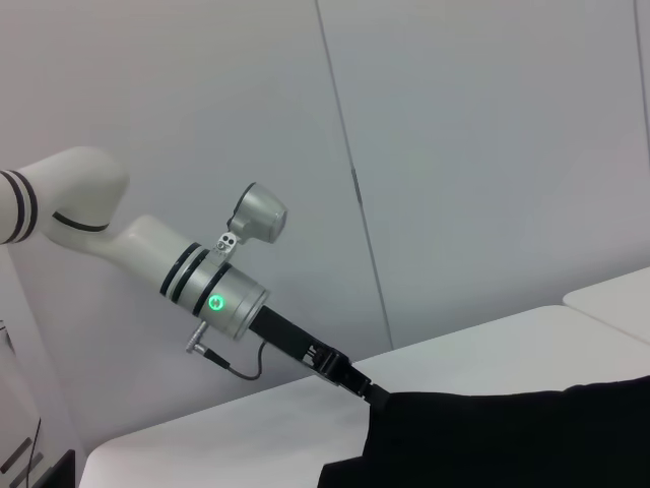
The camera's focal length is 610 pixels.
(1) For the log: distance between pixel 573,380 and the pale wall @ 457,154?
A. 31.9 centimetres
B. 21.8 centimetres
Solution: A. 31.9 centimetres
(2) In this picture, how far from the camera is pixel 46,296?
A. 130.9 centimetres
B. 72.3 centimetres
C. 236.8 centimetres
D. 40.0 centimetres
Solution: B. 72.3 centimetres
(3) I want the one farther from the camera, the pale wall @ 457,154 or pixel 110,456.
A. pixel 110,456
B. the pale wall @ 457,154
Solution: B. the pale wall @ 457,154
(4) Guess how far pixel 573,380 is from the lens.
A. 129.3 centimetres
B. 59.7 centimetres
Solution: B. 59.7 centimetres
